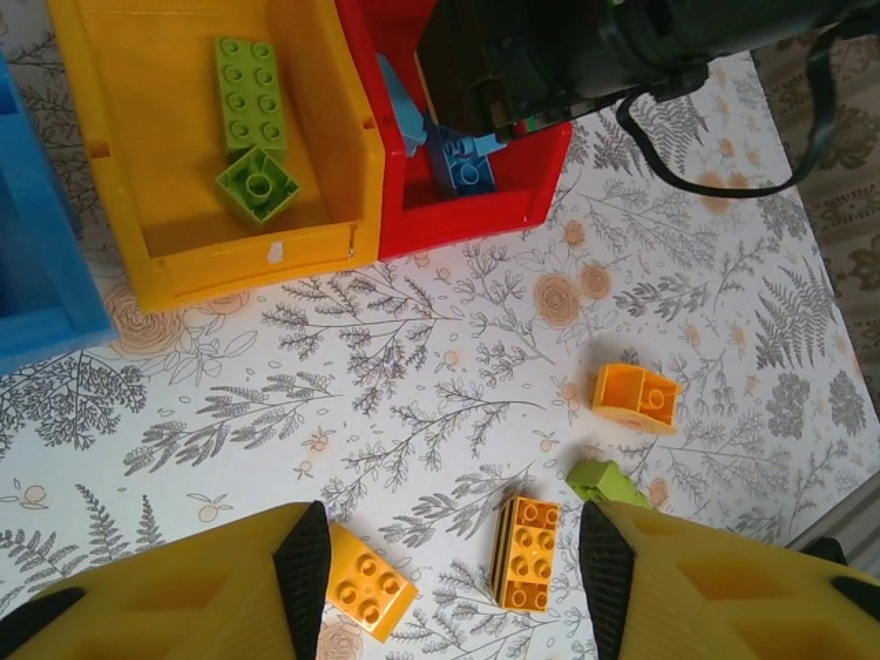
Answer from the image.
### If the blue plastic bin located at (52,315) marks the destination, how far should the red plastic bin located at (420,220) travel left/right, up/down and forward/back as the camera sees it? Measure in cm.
13.7 left, 5.5 down, 9.3 back

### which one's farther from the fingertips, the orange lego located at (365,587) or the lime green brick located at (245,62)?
lime green brick

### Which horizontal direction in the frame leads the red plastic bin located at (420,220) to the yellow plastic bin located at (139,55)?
left

